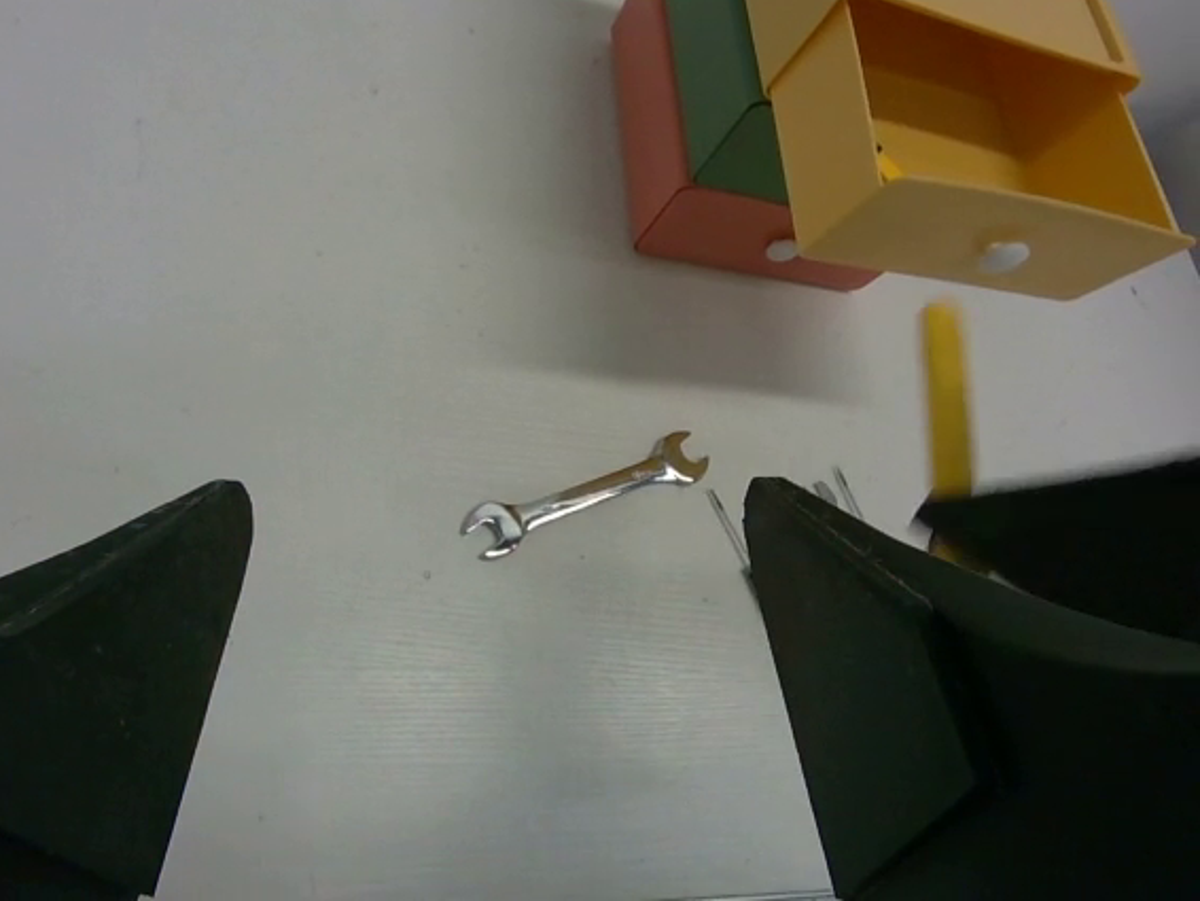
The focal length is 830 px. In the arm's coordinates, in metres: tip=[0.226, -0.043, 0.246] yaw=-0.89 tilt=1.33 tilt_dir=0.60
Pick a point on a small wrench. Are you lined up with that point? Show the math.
Small wrench: at (664, 467)
Where the gripper would land, going straight down: (326, 666)
Offset right in the image ≈ 0.179 m
Offset up in the image ≈ 0.118 m
Image right, in the arm's axes = (cos(yaw), sin(yaw)) = (cos(-0.89), sin(-0.89)) = (0.629, -0.777)
Image up, in the arm's axes = (-sin(yaw), cos(yaw)) = (0.777, 0.629)
Move = offset right × image right + offset up × image up = 0.179 × (0.629, -0.777) + 0.118 × (0.777, 0.629) = (0.204, -0.065) m
Goal = tip + move = (0.226, -0.043) + (0.204, -0.065) = (0.430, -0.108) m
Distance to move = √(0.204² + (-0.065)²) = 0.214 m
Lined up (within 0.02 m)? 0.214 ≥ 0.02, so no
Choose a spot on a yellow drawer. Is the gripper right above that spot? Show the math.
Yellow drawer: at (953, 153)
Where the gripper would land, going straight down: (326, 666)
Offset right in the image ≈ 0.294 m
Offset up in the image ≈ 0.264 m
Image right, in the arm's axes = (cos(yaw), sin(yaw)) = (cos(-0.89), sin(-0.89)) = (0.629, -0.777)
Image up, in the arm's axes = (-sin(yaw), cos(yaw)) = (0.777, 0.629)
Move = offset right × image right + offset up × image up = 0.294 × (0.629, -0.777) + 0.264 × (0.777, 0.629) = (0.390, -0.062) m
Goal = tip + move = (0.226, -0.043) + (0.390, -0.062) = (0.616, -0.105) m
Distance to move = √(0.390² + (-0.062)²) = 0.395 m
Lined up (within 0.02 m)? 0.395 ≥ 0.02, so no
